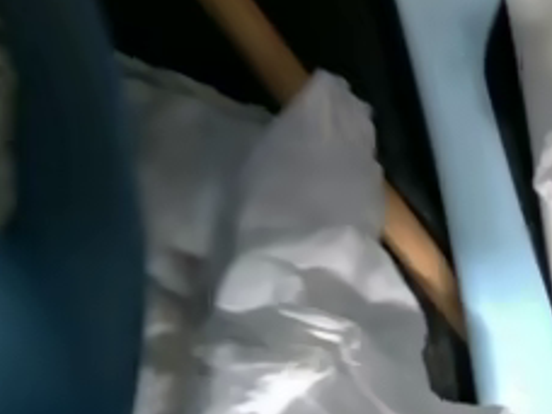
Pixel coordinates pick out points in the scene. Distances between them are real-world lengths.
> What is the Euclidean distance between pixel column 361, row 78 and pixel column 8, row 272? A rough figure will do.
7 cm
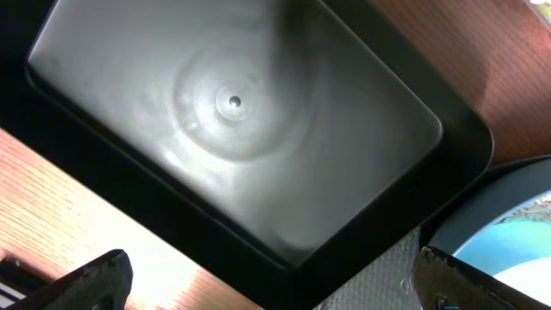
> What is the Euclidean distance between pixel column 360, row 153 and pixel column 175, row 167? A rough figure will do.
14 cm
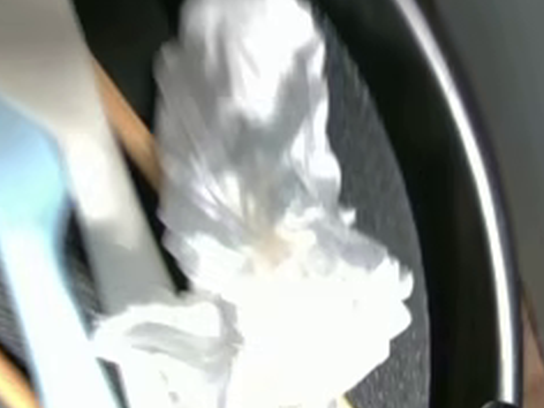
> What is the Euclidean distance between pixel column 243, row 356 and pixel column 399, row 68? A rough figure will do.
8 cm
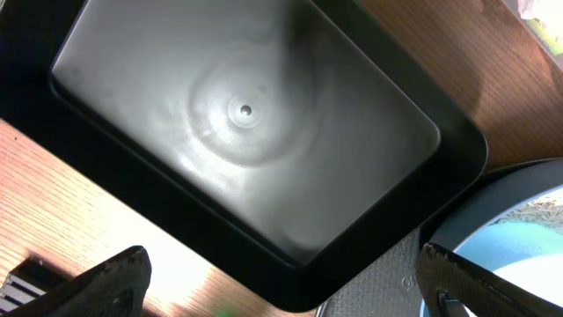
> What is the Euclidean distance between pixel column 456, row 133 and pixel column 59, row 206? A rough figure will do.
33 cm
